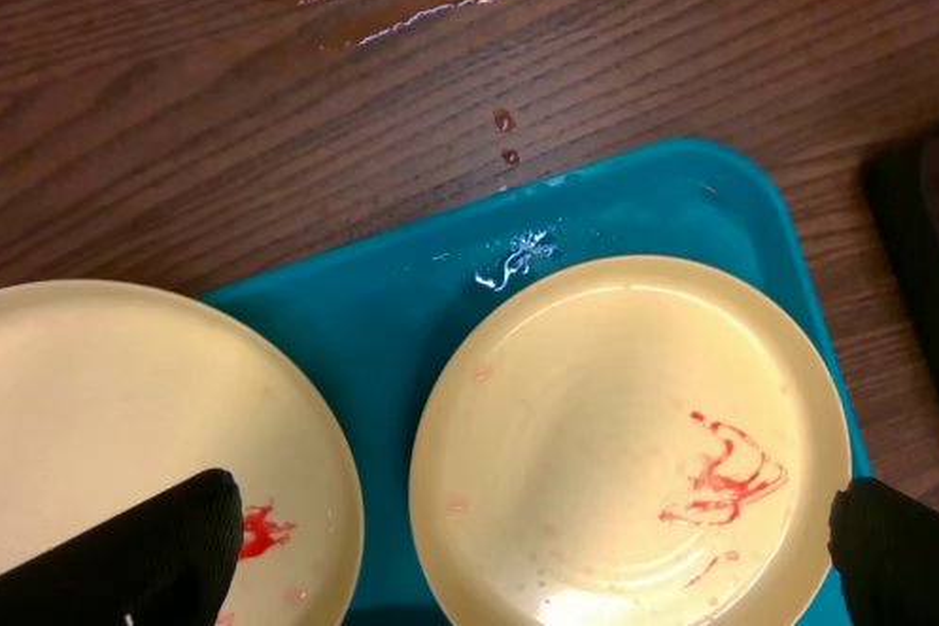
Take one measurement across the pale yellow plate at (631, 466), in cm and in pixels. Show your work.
True span: about 18.5 cm
Opposite edges: (416, 441), (847, 441)
Apparent span = 847 - 416 = 431 px
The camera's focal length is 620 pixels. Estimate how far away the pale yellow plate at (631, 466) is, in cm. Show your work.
Distance from the camera = focal length * true span / apparent span = 620 * 18.5 / 431 = 26.6 cm
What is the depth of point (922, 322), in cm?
27.9
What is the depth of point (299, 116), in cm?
25.4
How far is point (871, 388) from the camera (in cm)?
28.7
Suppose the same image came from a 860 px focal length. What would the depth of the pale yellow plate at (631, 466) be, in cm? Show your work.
Distance from the camera = focal length * true span / apparent span = 860 * 18.5 / 431 = 36.9 cm
